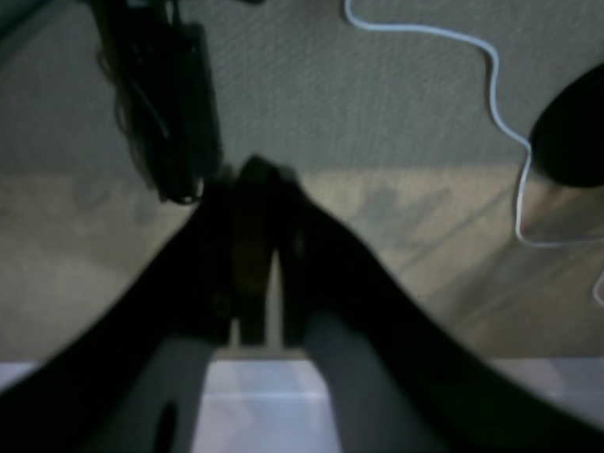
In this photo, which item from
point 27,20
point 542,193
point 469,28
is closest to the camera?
point 27,20

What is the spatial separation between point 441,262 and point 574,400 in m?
0.69

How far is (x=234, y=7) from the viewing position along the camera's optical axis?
0.54 meters

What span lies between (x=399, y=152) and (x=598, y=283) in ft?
2.19

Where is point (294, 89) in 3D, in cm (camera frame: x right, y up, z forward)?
(-1.3, 19.7, 61.9)

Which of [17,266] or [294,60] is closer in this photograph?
[294,60]

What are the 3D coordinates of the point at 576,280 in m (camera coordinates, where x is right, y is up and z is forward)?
(0.622, -0.124, 1.029)

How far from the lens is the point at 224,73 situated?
0.59 meters

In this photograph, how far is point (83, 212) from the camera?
2.463ft

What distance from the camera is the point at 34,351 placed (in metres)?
1.03

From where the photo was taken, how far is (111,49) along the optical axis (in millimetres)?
521

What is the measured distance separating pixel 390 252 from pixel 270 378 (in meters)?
0.56

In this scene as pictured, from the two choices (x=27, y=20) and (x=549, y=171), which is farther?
(x=549, y=171)

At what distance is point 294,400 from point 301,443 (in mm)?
110

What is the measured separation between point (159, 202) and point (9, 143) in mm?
249

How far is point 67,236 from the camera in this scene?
2.576 feet

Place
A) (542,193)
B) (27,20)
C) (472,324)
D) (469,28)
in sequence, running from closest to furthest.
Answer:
(27,20) < (469,28) < (542,193) < (472,324)

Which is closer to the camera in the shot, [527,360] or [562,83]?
[562,83]

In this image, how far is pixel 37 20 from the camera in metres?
0.23

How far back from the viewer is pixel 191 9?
53.1 cm

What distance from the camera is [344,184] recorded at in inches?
29.50

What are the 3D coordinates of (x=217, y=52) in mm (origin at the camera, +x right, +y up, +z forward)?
(-114, 233, 570)

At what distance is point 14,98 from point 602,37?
83.4cm
